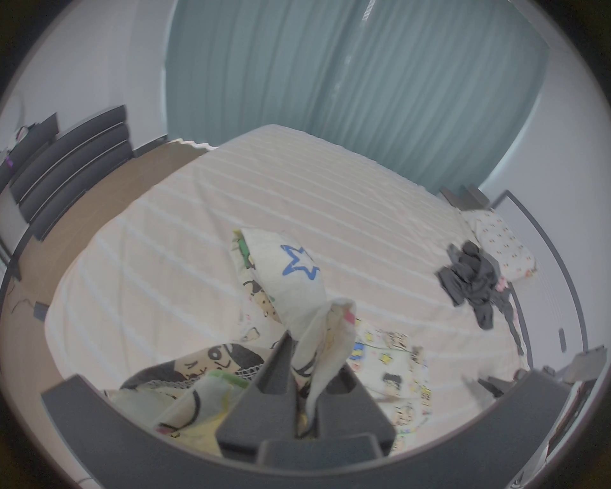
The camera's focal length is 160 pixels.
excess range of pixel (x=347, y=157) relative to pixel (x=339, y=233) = 46 centimetres
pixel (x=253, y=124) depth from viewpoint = 123 centimetres
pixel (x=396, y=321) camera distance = 32 centimetres
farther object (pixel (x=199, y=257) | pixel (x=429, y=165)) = pixel (x=429, y=165)
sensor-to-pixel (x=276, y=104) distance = 107 centimetres
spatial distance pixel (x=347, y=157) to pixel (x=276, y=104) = 80 centimetres
